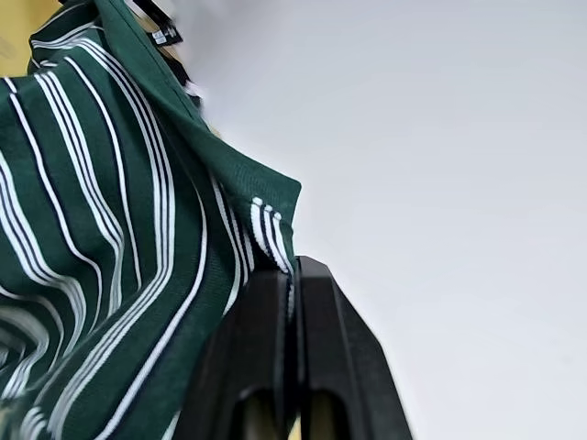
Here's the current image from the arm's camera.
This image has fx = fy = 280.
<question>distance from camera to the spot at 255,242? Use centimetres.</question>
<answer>Its depth is about 8.2 centimetres.</answer>
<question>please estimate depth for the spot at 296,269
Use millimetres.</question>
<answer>Around 76 millimetres.</answer>
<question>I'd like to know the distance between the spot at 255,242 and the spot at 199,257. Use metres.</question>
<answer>About 0.036 metres, straight-line.</answer>
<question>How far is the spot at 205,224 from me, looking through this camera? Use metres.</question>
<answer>Its depth is about 0.108 metres.</answer>
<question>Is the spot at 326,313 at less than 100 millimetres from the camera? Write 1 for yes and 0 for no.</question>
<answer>1</answer>
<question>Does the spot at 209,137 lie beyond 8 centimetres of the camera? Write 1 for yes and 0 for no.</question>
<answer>1</answer>
